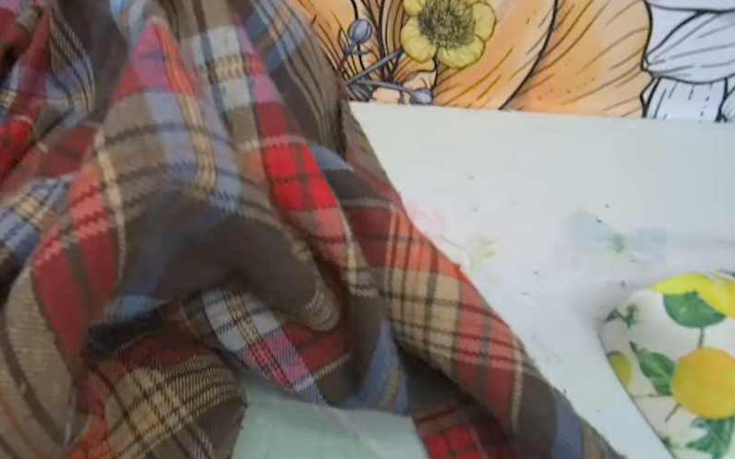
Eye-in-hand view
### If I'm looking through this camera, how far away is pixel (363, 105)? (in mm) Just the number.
437

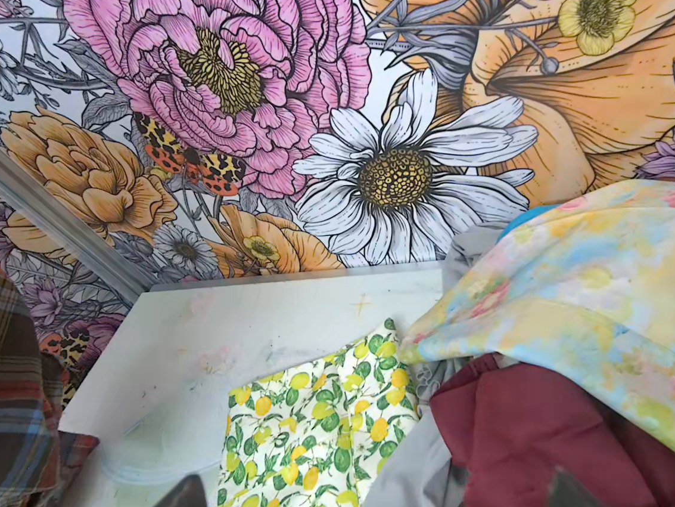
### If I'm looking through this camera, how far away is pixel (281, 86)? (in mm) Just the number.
460

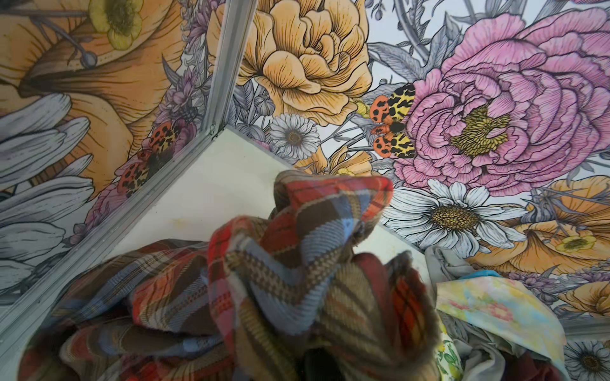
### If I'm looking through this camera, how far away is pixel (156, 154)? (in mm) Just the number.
400

